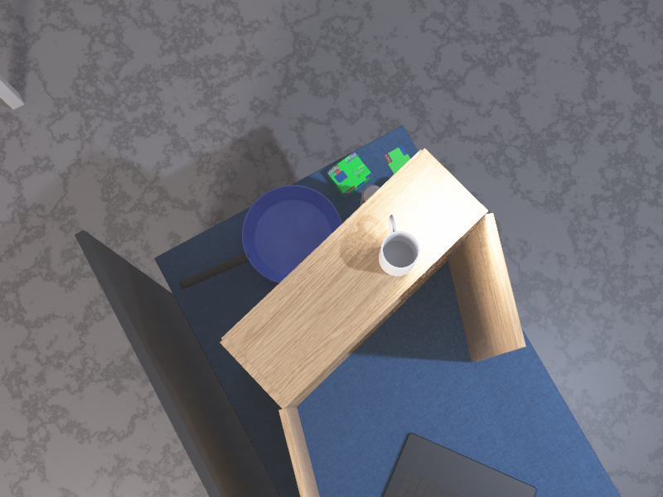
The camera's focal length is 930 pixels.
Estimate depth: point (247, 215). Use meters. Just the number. 2.21
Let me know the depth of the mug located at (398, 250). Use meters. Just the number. 1.67
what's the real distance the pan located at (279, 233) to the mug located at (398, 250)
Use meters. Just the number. 0.62
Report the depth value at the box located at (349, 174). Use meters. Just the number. 2.24
